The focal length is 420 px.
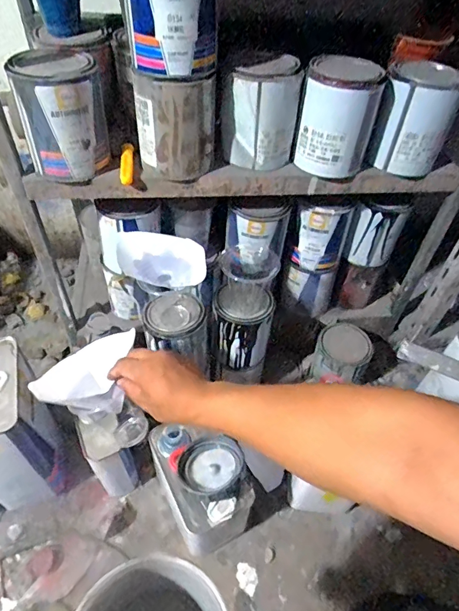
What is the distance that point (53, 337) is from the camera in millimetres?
977

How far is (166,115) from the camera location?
1.727 feet

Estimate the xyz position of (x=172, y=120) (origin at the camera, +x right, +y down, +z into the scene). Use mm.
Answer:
(-72, -235, 529)

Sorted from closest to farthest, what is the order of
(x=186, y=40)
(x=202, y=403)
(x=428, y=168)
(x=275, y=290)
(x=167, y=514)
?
1. (x=202, y=403)
2. (x=186, y=40)
3. (x=428, y=168)
4. (x=167, y=514)
5. (x=275, y=290)

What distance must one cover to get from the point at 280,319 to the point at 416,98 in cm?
48.7

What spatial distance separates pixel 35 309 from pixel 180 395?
0.726 m

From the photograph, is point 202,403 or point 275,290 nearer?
point 202,403

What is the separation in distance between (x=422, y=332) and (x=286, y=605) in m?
0.575

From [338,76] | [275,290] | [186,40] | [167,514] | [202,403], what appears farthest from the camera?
[275,290]

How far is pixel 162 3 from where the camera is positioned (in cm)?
44.7

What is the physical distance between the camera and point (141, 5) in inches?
17.89

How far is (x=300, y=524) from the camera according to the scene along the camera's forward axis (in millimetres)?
742

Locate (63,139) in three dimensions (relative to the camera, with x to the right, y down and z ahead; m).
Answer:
(-0.212, -0.212, 0.532)

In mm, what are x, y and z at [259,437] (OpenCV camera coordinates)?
(28, 124, 389)

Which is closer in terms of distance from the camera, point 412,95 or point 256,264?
point 412,95

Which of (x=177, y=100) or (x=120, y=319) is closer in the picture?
(x=177, y=100)

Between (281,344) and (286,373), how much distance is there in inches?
3.17

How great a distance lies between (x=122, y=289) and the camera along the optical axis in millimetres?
792

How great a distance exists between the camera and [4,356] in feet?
2.068

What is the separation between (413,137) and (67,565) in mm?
827

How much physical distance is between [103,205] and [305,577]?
0.690 m

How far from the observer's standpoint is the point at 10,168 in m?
0.566

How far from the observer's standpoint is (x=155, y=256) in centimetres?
63.6
